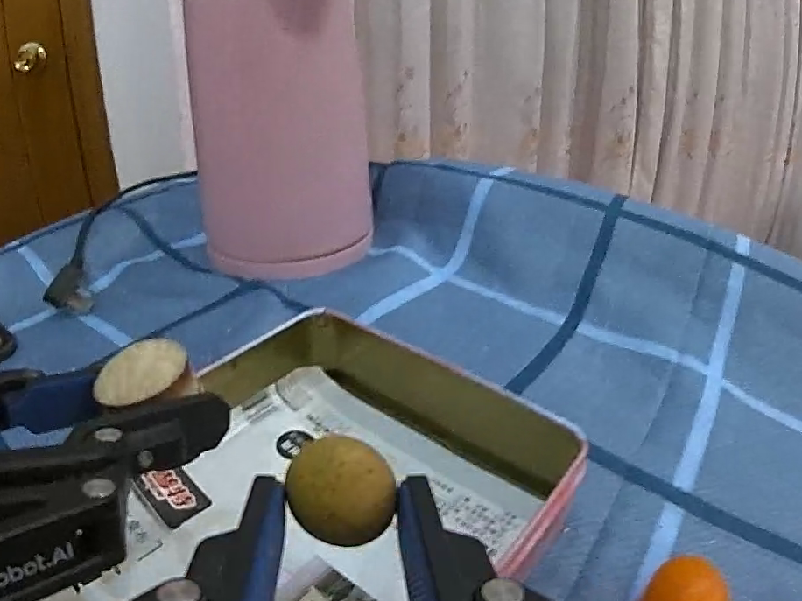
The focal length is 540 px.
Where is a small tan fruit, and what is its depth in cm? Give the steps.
Position in the image: (340, 487)
Edge pixels: (286, 491), (395, 491)
Size in the image = 395 - 286 = 109 px
Physical size: about 2.4 cm
Distance = focal length * physical size / size in the image = 540 * 2.4 / 109 = 11.9 cm
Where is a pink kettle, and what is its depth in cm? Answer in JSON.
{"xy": [271, 38], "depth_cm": 29.8}
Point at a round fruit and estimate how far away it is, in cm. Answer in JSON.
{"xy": [685, 590], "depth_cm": 14.4}
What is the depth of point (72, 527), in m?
0.091
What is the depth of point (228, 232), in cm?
39.1
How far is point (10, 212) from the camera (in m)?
0.924
